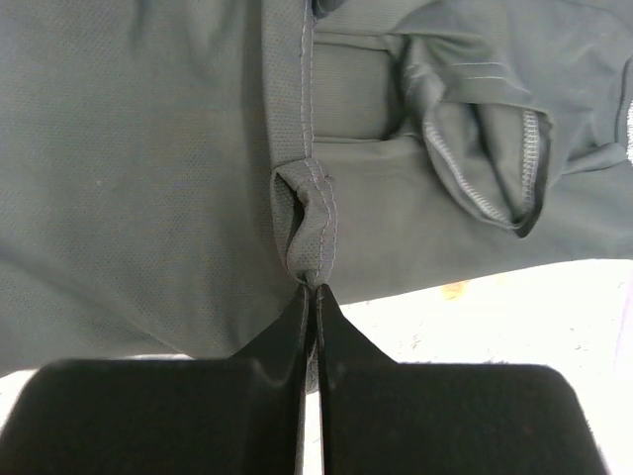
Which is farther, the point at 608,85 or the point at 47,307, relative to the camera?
the point at 608,85

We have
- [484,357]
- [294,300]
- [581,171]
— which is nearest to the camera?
[294,300]

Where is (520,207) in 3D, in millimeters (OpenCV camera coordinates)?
(125, -21, 237)

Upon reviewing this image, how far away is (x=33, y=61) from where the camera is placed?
0.503ft

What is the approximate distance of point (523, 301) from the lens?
284 mm

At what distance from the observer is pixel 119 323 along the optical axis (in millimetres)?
179

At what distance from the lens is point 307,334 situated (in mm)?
94

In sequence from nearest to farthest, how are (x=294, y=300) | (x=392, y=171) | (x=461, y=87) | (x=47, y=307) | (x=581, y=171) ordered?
(x=294, y=300) → (x=47, y=307) → (x=461, y=87) → (x=392, y=171) → (x=581, y=171)

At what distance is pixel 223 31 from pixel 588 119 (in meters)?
0.244

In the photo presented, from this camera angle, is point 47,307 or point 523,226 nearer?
point 47,307

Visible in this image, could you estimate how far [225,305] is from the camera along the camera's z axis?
0.189 m

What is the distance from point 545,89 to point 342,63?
5.57 inches

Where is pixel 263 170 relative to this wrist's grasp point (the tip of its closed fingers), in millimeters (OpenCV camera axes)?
(-23, -52, 32)

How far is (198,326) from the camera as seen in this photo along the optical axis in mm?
186

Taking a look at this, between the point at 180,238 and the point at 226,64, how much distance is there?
0.081m

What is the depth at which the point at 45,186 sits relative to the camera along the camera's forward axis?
0.163m

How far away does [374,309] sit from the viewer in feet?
0.780

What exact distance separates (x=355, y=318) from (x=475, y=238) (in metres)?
0.095

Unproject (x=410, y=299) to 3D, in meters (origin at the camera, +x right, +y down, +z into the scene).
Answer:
(0.060, 0.036, 0.246)

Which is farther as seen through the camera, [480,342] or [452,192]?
[480,342]

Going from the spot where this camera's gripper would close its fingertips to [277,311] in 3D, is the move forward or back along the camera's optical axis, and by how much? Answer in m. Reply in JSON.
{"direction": "forward", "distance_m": 0.044}

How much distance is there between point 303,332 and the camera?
9.9 cm

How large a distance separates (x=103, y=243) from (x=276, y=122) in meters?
0.093

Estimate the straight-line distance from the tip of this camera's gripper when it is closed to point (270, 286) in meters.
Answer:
0.047

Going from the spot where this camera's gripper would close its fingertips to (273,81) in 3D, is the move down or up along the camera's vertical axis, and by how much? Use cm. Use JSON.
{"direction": "up", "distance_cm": 8.4}

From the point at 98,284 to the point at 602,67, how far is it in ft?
1.077

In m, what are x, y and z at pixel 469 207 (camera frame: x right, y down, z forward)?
(0.091, -0.021, 0.231)
